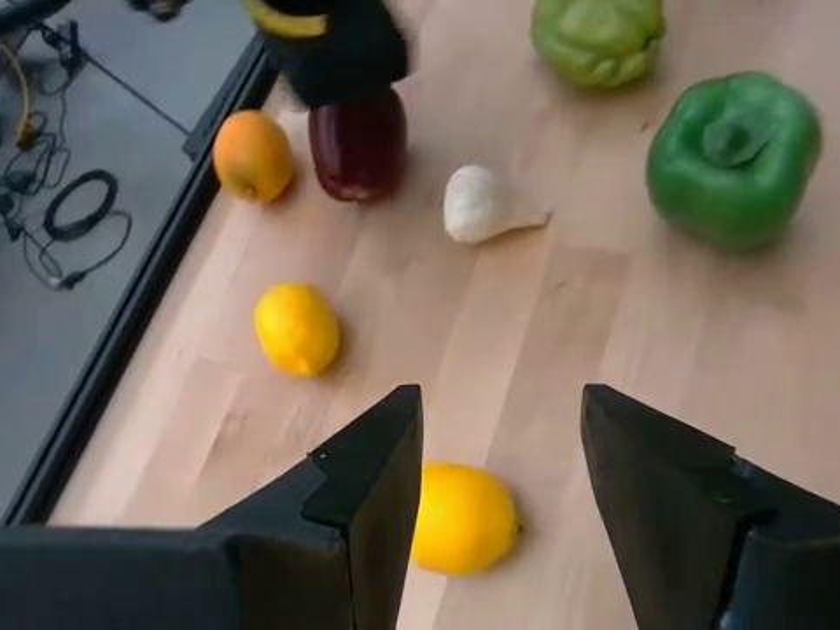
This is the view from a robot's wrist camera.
For my lab report, what is the width of the lemon near (x=296, y=321) in millimetres? Digits only. -> 51
